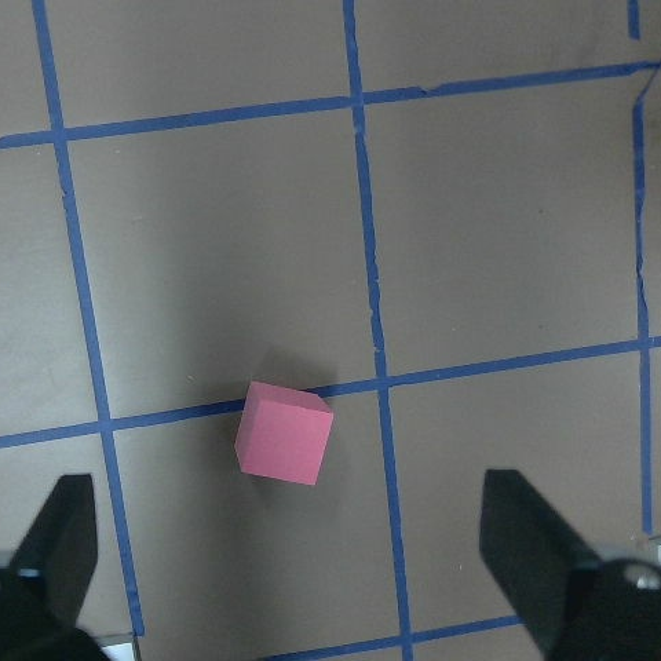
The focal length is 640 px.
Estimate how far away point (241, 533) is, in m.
0.558
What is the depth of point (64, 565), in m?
0.120
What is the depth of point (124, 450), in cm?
53.7
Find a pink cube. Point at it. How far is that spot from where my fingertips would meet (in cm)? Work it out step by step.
Where the fingertips would meet: at (286, 484), depth ≈ 15.9 cm
Pink cube: at (287, 423), depth ≈ 48.5 cm
Ahead = object depth - fingertip depth = 48.5 - 15.9 = 32.6 cm
Right of the fingertips ≈ 2.4 cm
Down from the fingertips ≈ 3.3 cm
Straight-line distance = √(ahead² + right² + down²) = √(32.6² + 2.4² + 3.3²) = 32.9 cm
